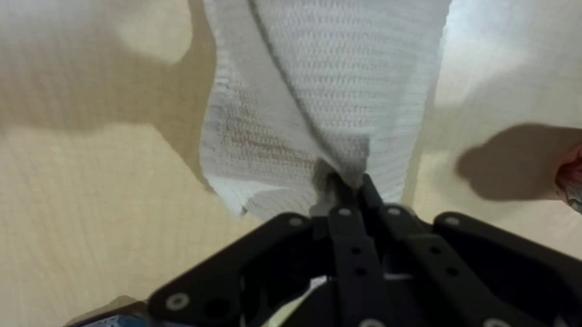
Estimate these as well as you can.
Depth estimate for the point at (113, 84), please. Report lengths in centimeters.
It's about 22.4 centimeters away.

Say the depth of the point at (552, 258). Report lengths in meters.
0.101 meters, roughly.

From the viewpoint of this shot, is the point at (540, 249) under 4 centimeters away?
no

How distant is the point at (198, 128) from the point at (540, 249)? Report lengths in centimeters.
Around 20.1 centimeters, point to point.

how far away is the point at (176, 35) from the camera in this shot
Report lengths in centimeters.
I'd estimate 21.4 centimeters.

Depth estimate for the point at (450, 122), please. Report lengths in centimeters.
Close to 26.2 centimeters.

